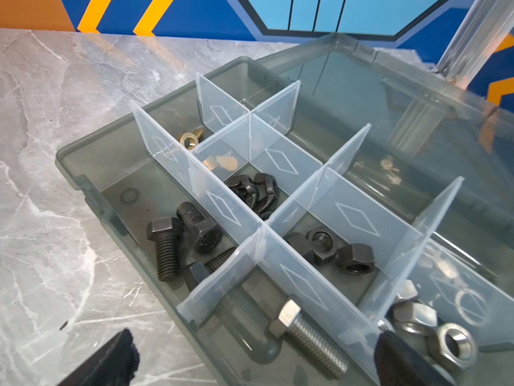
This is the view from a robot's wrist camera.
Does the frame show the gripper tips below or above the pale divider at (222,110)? The gripper tips appear below the pale divider at (222,110) in the frame.
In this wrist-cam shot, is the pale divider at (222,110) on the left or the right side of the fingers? Horizontally, the pale divider at (222,110) is offset from the gripper to the left.
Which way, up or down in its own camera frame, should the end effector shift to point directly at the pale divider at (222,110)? To line up on the pale divider at (222,110), the camera view shows the gripper should go up.
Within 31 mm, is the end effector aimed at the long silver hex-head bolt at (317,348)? no
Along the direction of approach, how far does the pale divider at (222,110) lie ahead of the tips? In the gripper's forward direction, the gap from the tips to the pale divider at (222,110) measures 176 mm.
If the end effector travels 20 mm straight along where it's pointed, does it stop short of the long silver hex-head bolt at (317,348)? yes
